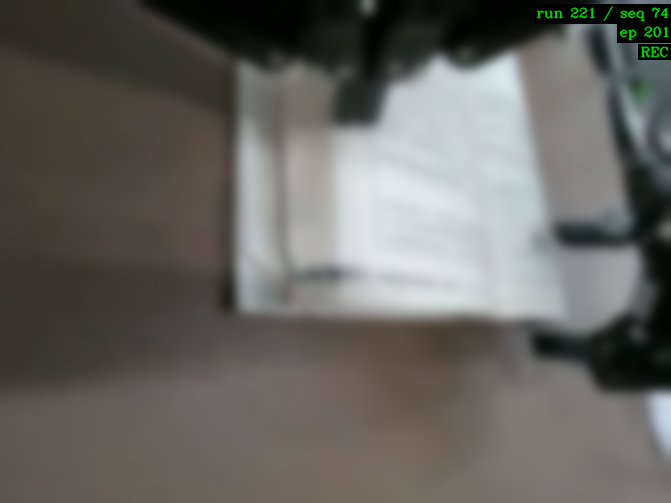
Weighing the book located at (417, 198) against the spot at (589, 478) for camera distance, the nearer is the book located at (417, 198).
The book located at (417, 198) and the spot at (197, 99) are 9.9 cm apart.
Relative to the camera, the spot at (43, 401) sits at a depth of 9.5 cm.
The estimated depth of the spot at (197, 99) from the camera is 14.2 cm.
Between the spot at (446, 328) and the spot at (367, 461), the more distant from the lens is the spot at (446, 328).
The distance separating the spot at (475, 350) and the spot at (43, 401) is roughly 23.4 cm.
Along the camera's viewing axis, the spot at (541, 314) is 26.7 cm out.
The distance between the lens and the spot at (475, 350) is 26.3 cm.
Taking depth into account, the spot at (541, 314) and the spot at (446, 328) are 7.6 cm apart.
